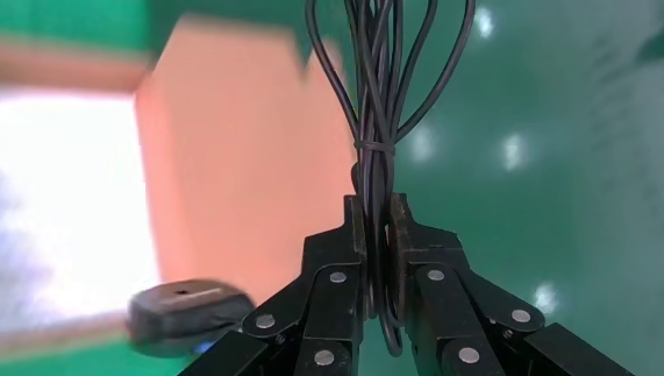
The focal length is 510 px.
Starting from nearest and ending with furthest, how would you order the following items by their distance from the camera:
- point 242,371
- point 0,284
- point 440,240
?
1. point 242,371
2. point 440,240
3. point 0,284

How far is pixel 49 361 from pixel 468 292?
0.417 meters

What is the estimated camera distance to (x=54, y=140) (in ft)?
1.504

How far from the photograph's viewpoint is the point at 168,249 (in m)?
0.461

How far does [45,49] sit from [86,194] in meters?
0.128

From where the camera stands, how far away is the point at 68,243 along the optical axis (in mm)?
443

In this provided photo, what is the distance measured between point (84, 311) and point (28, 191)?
112 millimetres

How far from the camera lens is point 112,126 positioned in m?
0.495

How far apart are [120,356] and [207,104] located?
0.242m

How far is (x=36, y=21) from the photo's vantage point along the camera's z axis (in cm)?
47.5

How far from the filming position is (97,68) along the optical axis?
0.467 m

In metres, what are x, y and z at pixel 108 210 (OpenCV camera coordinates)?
(-0.206, 0.021, 0.472)

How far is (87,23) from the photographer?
505 millimetres

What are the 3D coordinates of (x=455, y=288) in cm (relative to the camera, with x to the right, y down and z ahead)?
(2.6, 2.2, 10.8)

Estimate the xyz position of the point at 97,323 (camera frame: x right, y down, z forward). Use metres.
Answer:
(-0.205, 0.118, 0.442)

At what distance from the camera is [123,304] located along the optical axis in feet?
1.508

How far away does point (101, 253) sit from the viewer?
45.8 cm

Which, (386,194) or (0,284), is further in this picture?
(0,284)

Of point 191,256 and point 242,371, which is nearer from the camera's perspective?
point 242,371

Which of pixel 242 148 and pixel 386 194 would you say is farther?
pixel 242 148

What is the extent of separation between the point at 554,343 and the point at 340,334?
0.040m

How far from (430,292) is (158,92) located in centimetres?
41.1

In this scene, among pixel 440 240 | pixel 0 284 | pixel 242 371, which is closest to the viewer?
pixel 242 371
